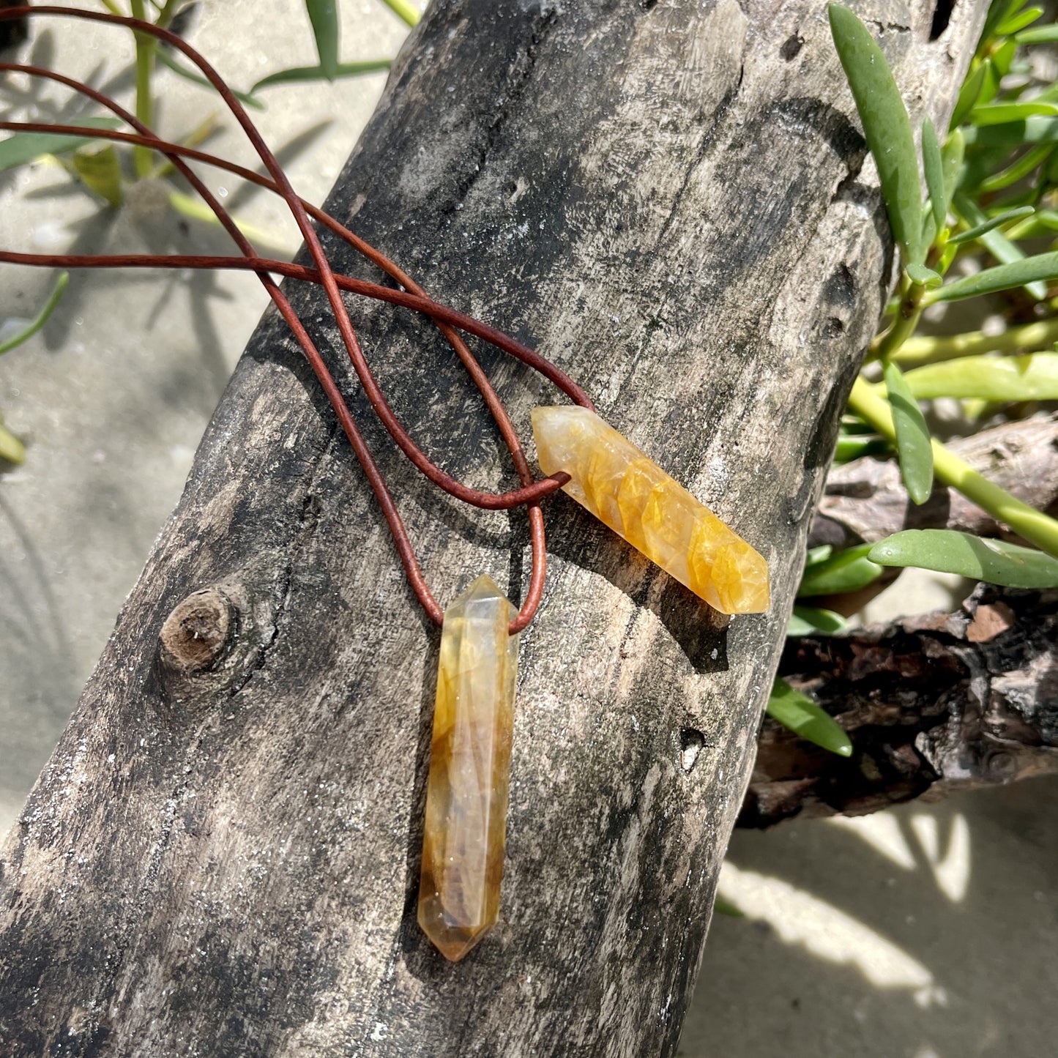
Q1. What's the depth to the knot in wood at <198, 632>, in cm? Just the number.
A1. 16.3

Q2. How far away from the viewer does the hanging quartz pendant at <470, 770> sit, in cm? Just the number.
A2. 16.2

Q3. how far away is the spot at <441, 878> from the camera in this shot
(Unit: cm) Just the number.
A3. 15.8

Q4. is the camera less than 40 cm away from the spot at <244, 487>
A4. yes

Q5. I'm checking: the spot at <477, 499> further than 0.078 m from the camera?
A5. yes

